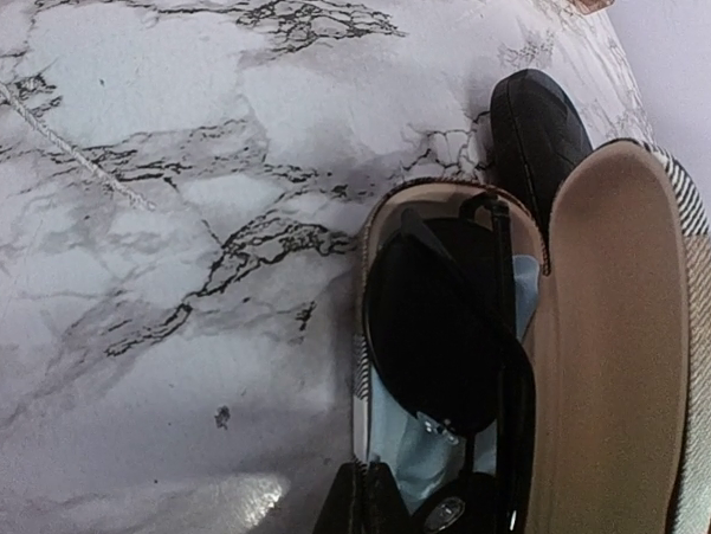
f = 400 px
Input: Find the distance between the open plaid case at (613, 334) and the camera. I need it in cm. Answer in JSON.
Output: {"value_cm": 7.9}
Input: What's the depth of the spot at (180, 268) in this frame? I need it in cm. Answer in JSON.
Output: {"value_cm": 8.2}
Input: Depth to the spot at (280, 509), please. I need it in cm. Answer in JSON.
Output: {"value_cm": 8.7}
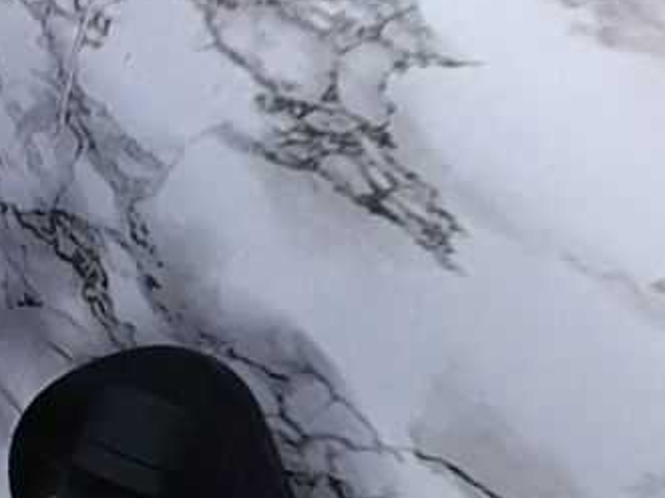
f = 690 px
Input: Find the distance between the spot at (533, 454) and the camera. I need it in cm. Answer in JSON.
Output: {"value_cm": 16.0}
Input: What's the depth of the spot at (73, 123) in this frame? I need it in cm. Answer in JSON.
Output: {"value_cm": 19.0}
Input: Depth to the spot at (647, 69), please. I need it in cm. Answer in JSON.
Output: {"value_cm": 18.2}
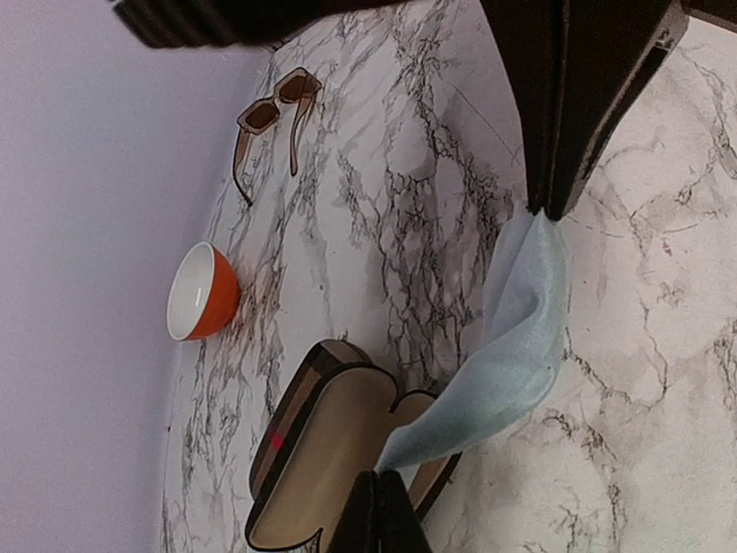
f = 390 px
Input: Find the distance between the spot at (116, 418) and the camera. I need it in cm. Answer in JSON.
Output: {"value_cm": 44.5}
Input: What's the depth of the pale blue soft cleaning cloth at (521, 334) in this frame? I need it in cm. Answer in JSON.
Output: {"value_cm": 10.2}
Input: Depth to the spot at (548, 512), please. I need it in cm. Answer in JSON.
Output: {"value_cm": 17.7}
